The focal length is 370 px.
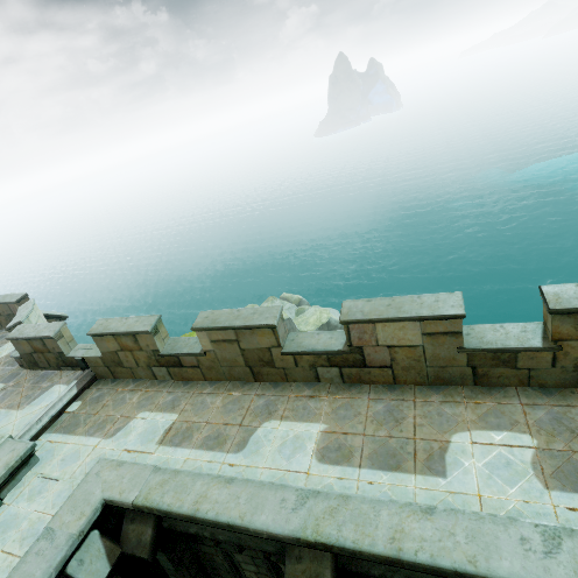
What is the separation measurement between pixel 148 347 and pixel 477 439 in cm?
805

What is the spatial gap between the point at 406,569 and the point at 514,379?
4273mm

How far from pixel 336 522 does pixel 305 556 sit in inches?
27.2

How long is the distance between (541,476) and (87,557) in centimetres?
763

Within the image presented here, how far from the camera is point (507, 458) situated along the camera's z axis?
21.2 ft

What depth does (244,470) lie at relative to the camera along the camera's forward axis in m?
7.35

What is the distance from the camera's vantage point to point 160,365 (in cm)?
1042

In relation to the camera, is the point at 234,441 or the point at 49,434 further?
the point at 49,434

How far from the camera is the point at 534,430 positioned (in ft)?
22.3

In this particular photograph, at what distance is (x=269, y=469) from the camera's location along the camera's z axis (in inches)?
285

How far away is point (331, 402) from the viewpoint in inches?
331

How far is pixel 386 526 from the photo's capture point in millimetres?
5313

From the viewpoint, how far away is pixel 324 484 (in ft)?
22.0

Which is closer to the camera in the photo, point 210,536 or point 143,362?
point 210,536

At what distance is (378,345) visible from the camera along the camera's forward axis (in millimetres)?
8075

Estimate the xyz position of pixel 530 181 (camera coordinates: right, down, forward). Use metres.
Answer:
(43.96, -19.65, 72.57)

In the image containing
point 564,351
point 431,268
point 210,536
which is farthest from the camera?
point 431,268

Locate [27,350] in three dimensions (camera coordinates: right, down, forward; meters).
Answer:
(-8.95, 2.11, 12.00)

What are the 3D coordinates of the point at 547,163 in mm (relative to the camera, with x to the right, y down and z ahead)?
(46433, -22604, 72055)

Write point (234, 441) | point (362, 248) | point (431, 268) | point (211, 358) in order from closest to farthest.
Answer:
point (234, 441) < point (211, 358) < point (431, 268) < point (362, 248)

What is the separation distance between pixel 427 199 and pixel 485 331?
268ft

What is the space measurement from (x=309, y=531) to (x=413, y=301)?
459cm

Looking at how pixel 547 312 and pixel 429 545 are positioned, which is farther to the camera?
pixel 547 312
